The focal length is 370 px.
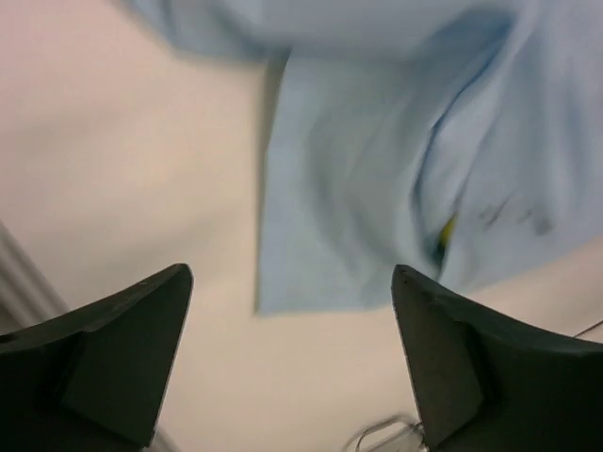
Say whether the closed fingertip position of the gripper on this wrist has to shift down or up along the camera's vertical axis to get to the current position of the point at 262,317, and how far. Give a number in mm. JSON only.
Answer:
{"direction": "down", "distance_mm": 69}

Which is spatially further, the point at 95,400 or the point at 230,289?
the point at 230,289

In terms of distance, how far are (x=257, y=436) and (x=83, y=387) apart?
1.247 feet

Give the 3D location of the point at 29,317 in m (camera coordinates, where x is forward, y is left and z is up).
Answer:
(0.311, 0.234, -0.074)

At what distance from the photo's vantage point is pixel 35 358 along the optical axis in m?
0.065

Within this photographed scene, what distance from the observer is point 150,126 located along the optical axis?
0.943 feet

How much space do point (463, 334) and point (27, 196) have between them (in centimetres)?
32.4

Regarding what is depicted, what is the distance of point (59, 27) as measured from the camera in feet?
0.840

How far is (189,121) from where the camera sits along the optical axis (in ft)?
0.960

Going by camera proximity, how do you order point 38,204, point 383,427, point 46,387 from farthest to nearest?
1. point 383,427
2. point 38,204
3. point 46,387

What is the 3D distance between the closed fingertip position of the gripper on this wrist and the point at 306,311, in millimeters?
230

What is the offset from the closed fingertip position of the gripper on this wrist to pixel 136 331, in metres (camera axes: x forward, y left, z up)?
(-0.047, 0.041, -0.012)

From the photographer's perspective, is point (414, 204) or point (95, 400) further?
point (414, 204)

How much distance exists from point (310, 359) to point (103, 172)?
266mm

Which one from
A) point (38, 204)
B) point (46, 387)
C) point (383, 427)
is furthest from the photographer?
point (383, 427)

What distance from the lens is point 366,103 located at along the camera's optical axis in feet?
1.032

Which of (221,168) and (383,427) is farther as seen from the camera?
(383,427)

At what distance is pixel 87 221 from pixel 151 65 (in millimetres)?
134

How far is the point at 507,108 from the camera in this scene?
34.6cm

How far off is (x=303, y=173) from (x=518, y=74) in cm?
22.2

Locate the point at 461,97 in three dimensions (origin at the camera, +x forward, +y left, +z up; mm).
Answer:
(327, -141, 120)

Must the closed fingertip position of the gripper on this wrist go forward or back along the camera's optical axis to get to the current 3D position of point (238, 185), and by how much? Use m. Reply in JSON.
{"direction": "forward", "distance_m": 0.168}

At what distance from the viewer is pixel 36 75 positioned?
0.262 metres

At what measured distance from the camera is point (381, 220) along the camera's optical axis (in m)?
0.354

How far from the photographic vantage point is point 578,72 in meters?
0.355

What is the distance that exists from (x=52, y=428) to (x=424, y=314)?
0.095 metres

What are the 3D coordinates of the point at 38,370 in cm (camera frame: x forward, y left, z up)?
(6.6, 4.8, -2.5)
